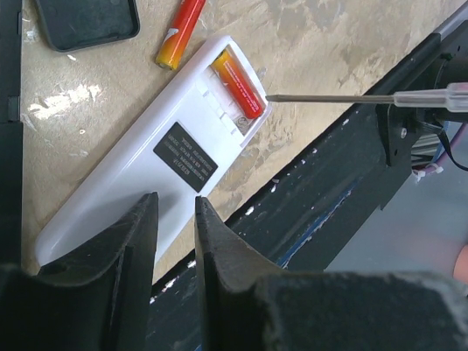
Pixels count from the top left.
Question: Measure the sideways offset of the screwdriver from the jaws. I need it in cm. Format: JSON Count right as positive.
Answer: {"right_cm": 9.3}

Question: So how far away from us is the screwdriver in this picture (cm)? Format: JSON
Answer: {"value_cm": 11.1}

